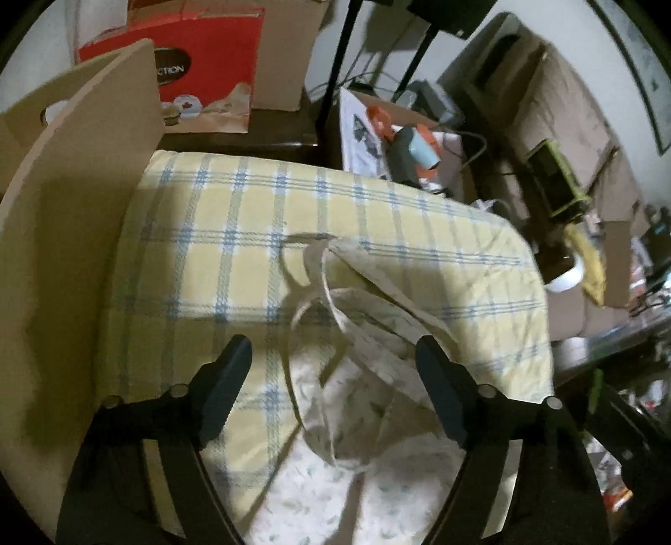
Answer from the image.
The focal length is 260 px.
Prompt: Estimate the camera's range to the point at (x=175, y=377). (in cm) Round it. Spell it out.
Response: eleven centimetres

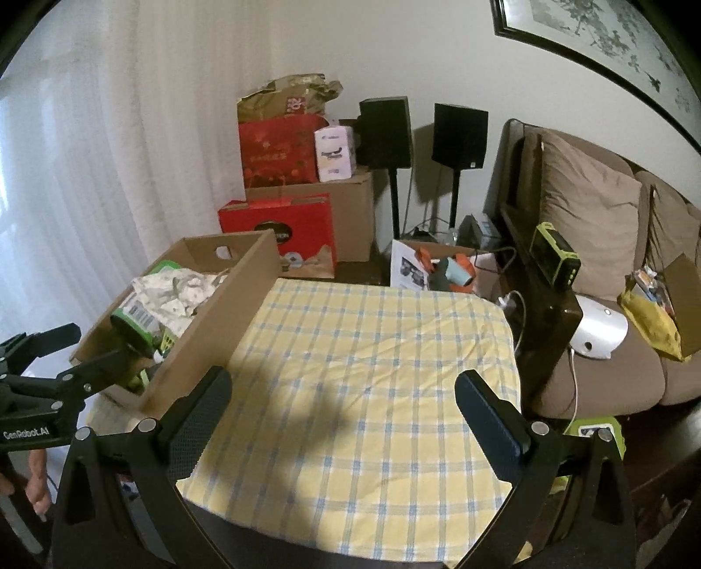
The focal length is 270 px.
Prompt: Estimate the camera's range to the point at (x=355, y=351). (in cm) Round it. Spell it out.
Response: thirty-five centimetres

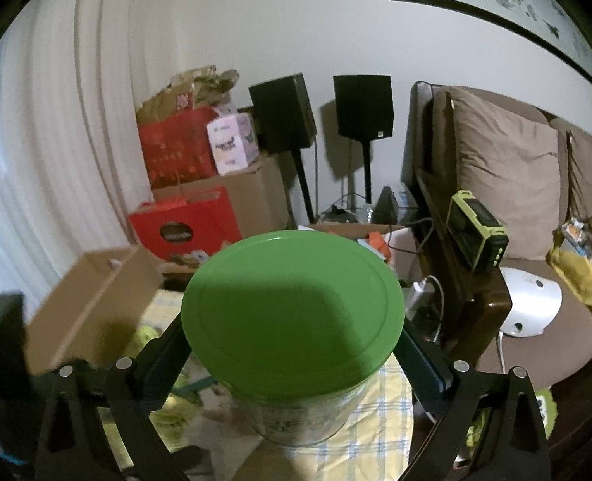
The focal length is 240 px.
Prompt: Estimate the camera's range to the point at (x=107, y=215). (in cm) Round it. Spell it out.
Response: forty-six centimetres

